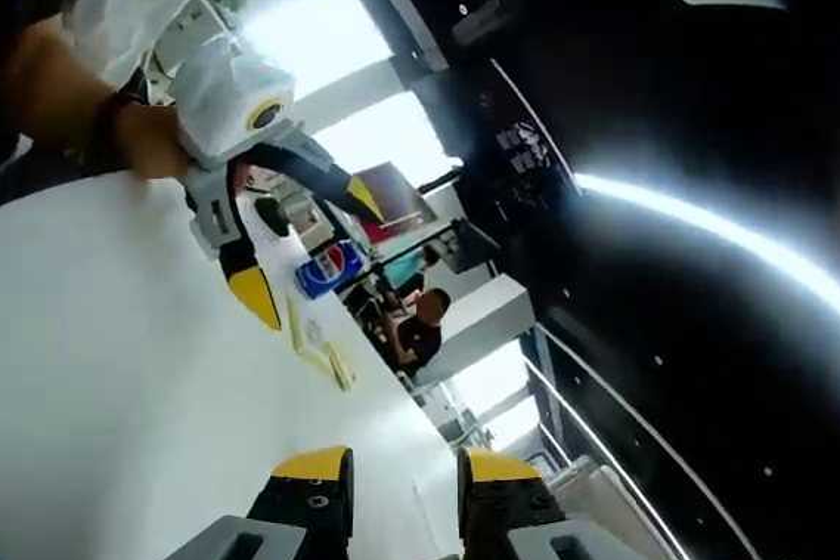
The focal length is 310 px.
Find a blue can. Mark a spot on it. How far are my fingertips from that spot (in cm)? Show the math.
Where the fingertips would meet: pixel (431, 432), depth ≈ 12.8 cm
Blue can: pixel (338, 260), depth ≈ 49.2 cm
Ahead = object depth − fingertip depth = 49.2 − 12.8 = 36.4 cm
Right of the fingertips ≈ -11.8 cm
Down from the fingertips ≈ -12.7 cm
Total distance = √(ahead² + right² + down²) = √(36.4² + (-11.8)² + (-12.7)²) = 40.3 cm
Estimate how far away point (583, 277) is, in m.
2.964
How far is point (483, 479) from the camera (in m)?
0.078
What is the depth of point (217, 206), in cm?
17.4
